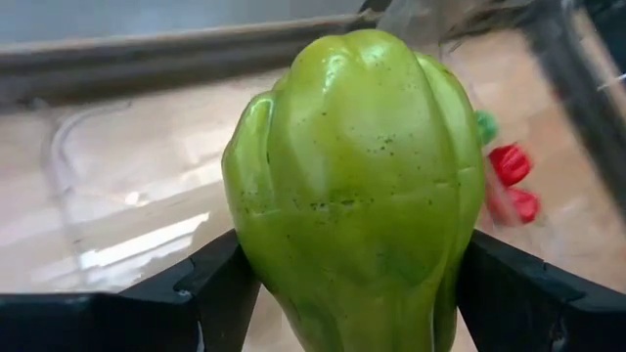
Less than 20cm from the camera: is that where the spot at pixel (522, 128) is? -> no
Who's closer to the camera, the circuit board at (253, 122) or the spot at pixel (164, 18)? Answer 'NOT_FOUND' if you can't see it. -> NOT_FOUND
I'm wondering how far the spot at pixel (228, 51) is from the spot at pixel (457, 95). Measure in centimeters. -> 16.1cm
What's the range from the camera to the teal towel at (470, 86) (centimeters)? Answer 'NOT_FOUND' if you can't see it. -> NOT_FOUND
